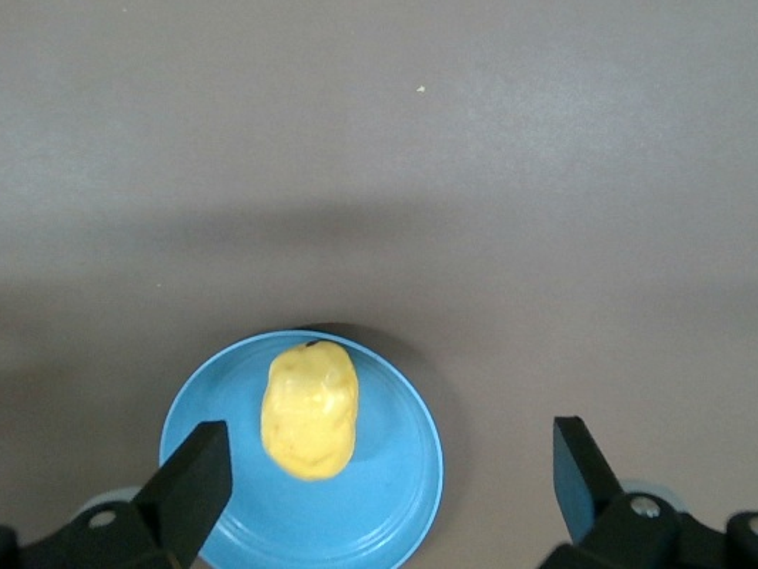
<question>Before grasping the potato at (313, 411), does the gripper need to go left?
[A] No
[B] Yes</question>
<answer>[B]</answer>
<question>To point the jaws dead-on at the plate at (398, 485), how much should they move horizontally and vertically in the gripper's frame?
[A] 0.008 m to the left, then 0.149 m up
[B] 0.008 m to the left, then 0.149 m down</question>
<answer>[B]</answer>
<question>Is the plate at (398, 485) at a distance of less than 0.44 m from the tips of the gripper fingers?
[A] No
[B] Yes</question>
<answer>[B]</answer>
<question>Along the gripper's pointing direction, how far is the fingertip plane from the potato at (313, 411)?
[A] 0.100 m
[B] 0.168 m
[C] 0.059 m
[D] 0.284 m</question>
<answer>[B]</answer>
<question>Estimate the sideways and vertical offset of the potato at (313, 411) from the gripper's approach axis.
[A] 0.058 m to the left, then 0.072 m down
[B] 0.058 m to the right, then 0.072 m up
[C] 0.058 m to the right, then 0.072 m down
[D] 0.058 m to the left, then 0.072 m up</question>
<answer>[A]</answer>
